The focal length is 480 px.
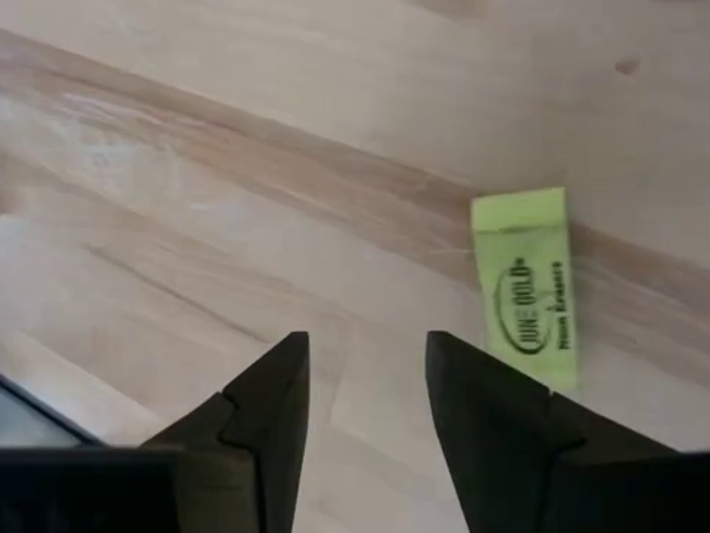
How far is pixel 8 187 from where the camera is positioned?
0.621ft

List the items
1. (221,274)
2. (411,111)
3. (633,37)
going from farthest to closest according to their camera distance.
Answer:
1. (221,274)
2. (411,111)
3. (633,37)

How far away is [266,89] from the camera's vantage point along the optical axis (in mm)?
125

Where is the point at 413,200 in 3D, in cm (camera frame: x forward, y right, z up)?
(12.1, 1.4, 1.6)

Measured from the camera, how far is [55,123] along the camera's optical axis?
0.534 ft

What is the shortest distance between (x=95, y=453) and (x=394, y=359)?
11.2cm

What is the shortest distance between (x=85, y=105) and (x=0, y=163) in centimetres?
6.4

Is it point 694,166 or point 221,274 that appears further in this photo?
point 221,274

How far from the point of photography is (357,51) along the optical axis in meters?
0.112

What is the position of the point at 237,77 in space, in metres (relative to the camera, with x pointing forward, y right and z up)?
(0.127, -0.032, 0.051)

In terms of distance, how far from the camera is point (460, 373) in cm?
8.3

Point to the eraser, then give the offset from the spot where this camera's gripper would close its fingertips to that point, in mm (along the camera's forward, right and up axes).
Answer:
(525, 285), offset (4, 37, 15)

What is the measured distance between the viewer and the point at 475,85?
0.345 feet

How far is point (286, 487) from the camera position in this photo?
7.5 centimetres

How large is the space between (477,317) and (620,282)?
33 millimetres

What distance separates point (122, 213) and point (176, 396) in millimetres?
80

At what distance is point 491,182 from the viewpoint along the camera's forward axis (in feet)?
0.367

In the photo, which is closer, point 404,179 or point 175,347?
point 404,179
